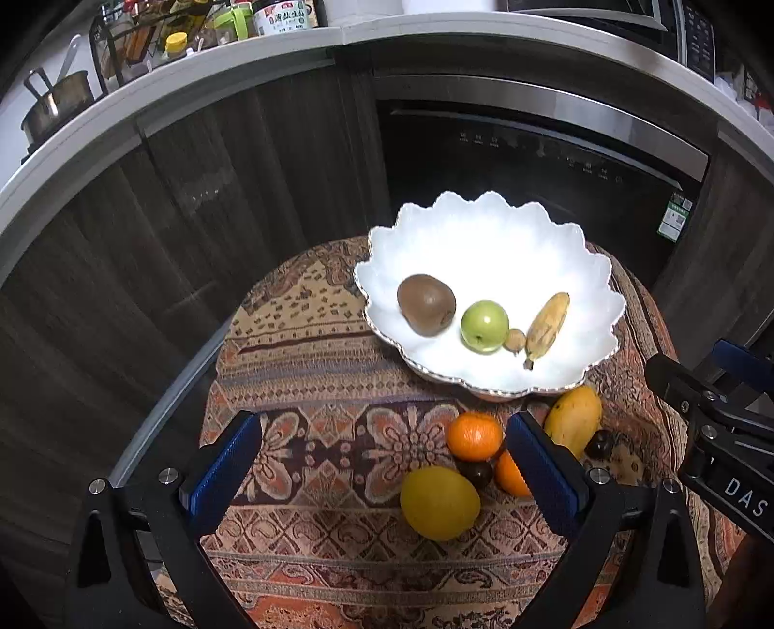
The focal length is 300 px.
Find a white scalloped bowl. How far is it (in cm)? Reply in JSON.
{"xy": [487, 247], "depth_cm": 36.2}
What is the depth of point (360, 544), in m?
0.198
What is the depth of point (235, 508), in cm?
22.1
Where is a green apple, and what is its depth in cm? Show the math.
Location: (484, 326)
Edges: (472, 350), (496, 303)
Apparent size = √((496 - 472)² + (350 - 303)²) = 53 px
Physical size ≈ 5.0 cm
Depth = focal length × physical size / apparent size = 300 × 5.0 / 53 = 28.3 cm
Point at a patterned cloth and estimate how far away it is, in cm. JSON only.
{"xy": [313, 545], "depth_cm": 19.9}
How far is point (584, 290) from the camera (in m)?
0.284
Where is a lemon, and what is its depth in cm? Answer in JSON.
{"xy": [439, 501], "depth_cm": 17.6}
